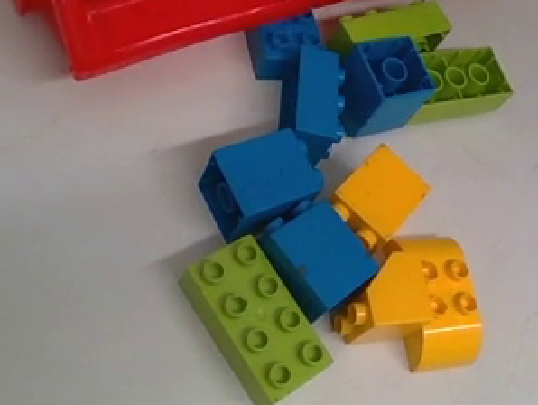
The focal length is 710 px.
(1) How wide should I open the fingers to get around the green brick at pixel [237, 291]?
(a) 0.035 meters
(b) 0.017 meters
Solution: a
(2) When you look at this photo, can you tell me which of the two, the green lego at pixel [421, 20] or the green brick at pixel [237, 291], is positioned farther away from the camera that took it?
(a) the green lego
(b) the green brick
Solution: a
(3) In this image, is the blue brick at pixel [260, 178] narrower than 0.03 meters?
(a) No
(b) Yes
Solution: a
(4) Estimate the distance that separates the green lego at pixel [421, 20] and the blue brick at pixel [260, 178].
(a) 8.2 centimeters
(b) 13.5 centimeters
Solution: b
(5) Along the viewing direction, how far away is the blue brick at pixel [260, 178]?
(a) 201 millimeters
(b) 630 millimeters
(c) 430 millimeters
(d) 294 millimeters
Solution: d
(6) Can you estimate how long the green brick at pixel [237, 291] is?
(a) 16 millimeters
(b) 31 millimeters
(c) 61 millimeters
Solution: c
